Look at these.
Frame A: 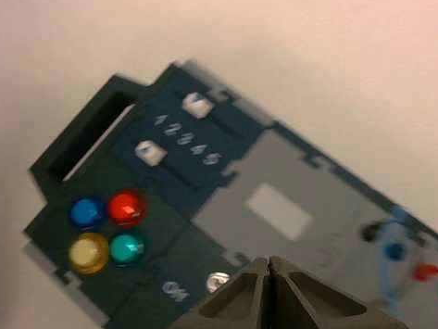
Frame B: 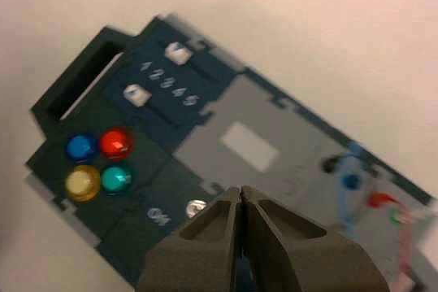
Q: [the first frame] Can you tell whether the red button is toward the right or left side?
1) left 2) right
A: 1
